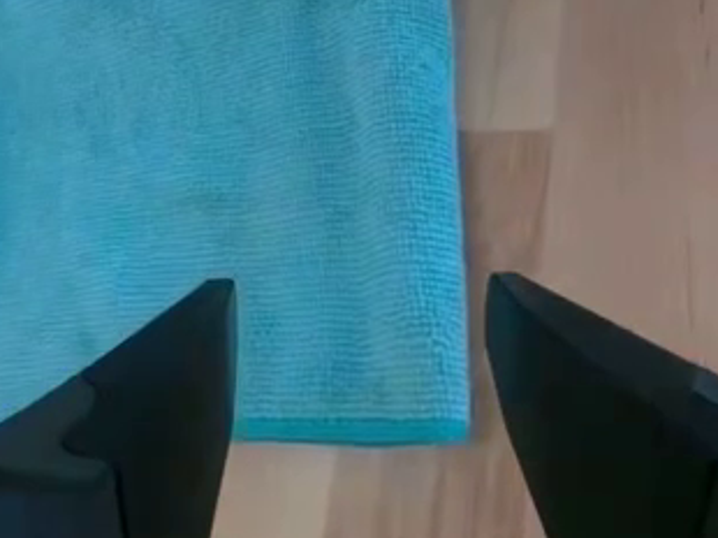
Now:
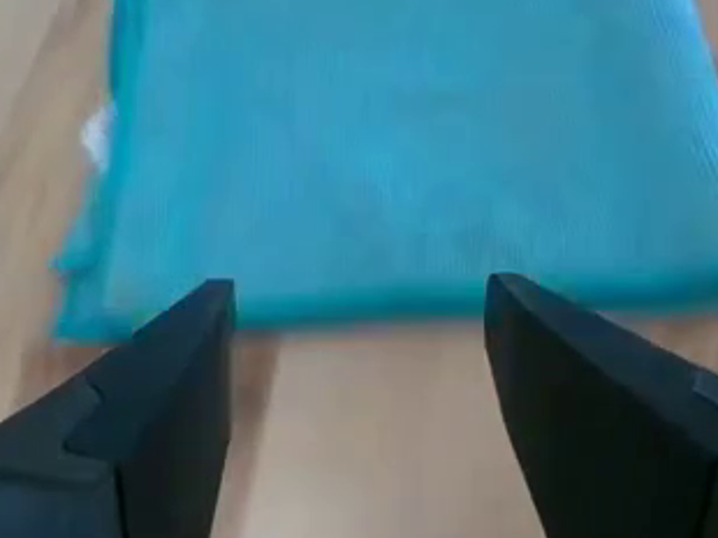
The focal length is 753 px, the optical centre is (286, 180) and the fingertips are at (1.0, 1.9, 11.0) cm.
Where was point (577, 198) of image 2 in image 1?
[300, 323]
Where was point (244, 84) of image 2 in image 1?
[14, 178]
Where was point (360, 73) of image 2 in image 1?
[120, 163]
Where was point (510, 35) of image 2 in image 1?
[260, 119]
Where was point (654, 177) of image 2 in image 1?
[371, 304]
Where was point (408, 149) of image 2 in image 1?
[156, 257]
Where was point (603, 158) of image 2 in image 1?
[328, 277]
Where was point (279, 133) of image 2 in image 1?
[42, 236]
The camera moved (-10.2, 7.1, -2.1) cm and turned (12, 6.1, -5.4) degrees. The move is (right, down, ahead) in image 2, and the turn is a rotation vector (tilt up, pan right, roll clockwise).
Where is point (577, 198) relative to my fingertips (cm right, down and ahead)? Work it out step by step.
In image 1: (300, 323)
Lens distortion: small
Corrected for the turn = (300, 323) rotated by (-12, -6.1, 5.4) degrees = (195, 494)
Shift in x = 195 - 577 = -382 px
Pixels from centre = 195 - 286 = -91 px
Depth = (focal length · move right - pixels from centre · move ahead) / shift = (753 · (-10.2) - (-91) · (-2.1)) / (-382) = (-7680.6 - 191.1) / (-382) = -7871.7 / (-382) = 20.6 cm
Right of the camera = (x - centre x) · depth / focal length = (577 - 286) · 20.6 / 753 = 8.0 cm
Down from the camera = (y - centre y) · depth / focal length = (198 - 180) · 20.6 / 753 = 0.5 cm
Offset = (right, down, depth) - fingertips = (8.0, 0.5, 20.6) - (1.0, 1.9, 11.0) = (7.0, -1.4, 9.6) cm
Would closing now pinch that exact spot? no
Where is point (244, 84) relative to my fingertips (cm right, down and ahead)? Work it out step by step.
In image 1: (14, 178)
Lens distortion: small
Corrected for the turn = (14, 178) rotated by (-12, -6.1, 5.4) degrees = (-93, 310)
Shift in x = -93 - 244 = -337 px
Pixels from centre = -93 - 286 = -379 px
Depth = (focal length · move right - pixels from centre · move ahead) / shift = (753 · (-10.2) - (-379) · (-2.1)) / (-337) = (-7680.6 - 795.9) / (-337) = -8476.5 / (-337) = 25.2 cm
Right of the camera = (x - centre x) · depth / focal length = (244 - 286) · 25.2 / 753 = -1.4 cm
Down from the camera = (y - centre y) · depth / focal length = (84 - 180) · 25.2 / 753 = -3.2 cm
Offset = (right, down, depth) - fingertips = (-1.4, -3.2, 25.2) - (1.0, 1.9, 11.0) = (-2.4, -5.1, 14.2) cm
Would closing now pinch that exact spot? no
